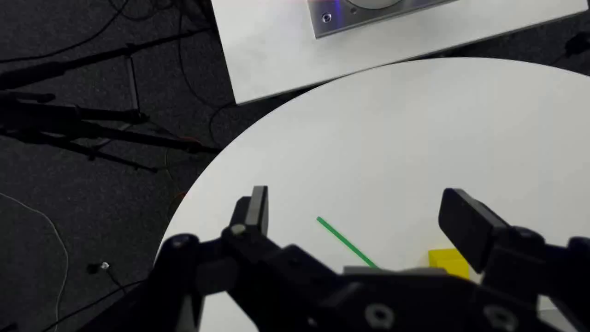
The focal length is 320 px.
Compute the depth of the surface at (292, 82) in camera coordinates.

583 mm

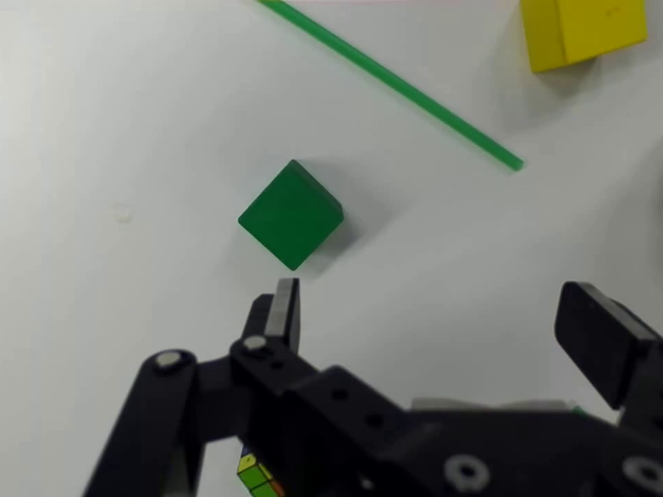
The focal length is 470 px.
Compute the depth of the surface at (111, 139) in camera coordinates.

334 mm

